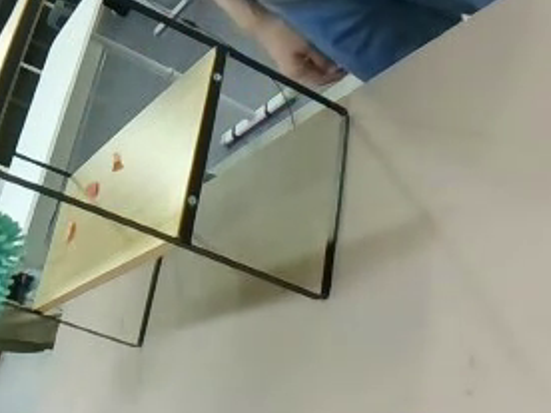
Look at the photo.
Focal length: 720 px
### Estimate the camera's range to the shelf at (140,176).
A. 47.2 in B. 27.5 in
B

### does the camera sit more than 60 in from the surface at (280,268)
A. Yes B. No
B

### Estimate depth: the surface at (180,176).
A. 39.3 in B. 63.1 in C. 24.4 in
C

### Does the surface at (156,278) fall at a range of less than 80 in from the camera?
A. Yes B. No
A

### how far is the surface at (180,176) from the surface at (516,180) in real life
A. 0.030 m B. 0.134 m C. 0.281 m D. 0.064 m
C

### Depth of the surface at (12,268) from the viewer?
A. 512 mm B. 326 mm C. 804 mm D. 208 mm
C

